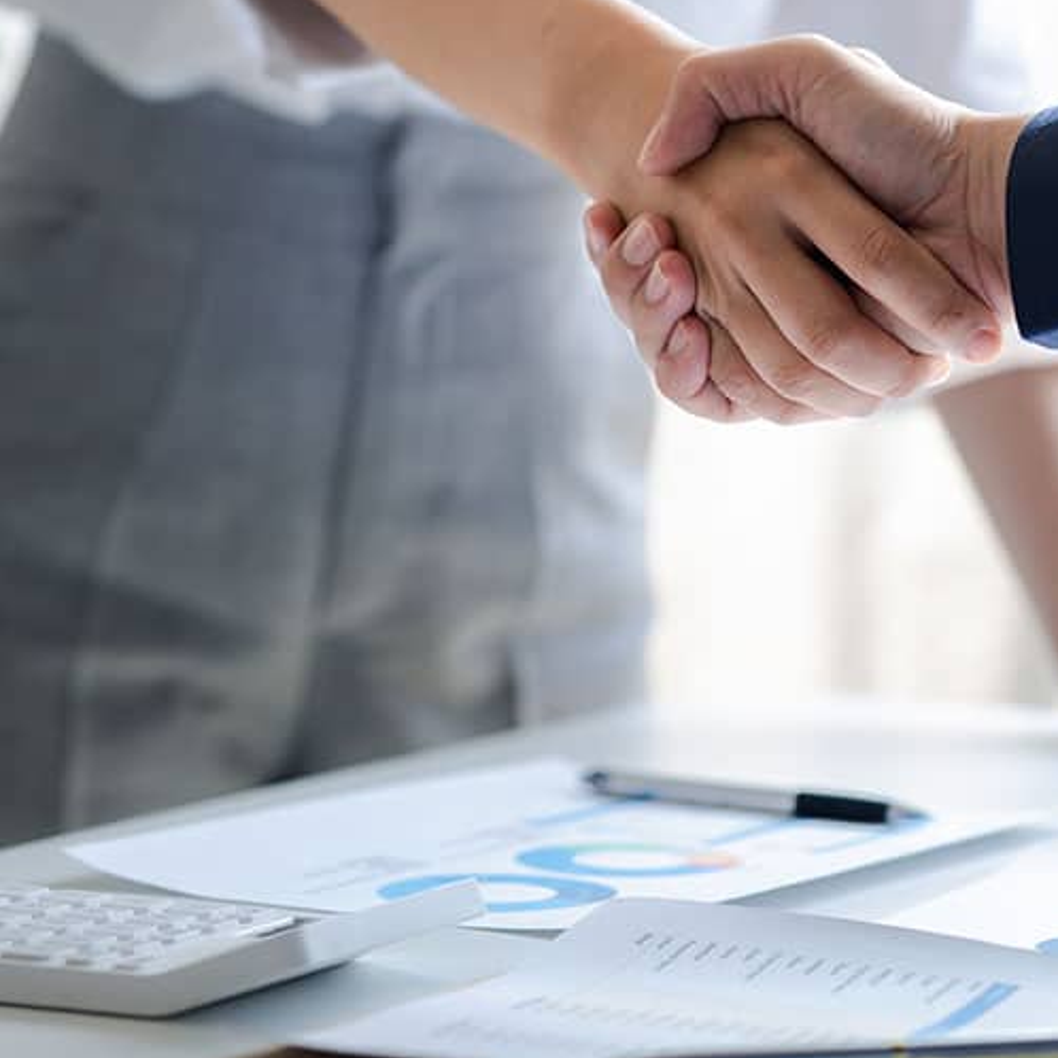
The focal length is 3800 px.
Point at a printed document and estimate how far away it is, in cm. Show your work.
Location: (510, 844)
Edge pixels: (69, 852), (1020, 818)
Span in pixels = √((1020 - 69)² + (852 - 818)²) = 952 px
True span ≈ 33.1 cm
Distance = focal length · true span / span in pixels = 3800 · 33.1 / 952 = 132.1 cm
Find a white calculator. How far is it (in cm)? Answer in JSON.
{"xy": [100, 944], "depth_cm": 113.4}
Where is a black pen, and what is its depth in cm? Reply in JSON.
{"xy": [882, 1054], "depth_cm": 103.4}
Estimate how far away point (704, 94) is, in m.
1.409
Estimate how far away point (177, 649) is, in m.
1.750
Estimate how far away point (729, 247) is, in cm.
143.1
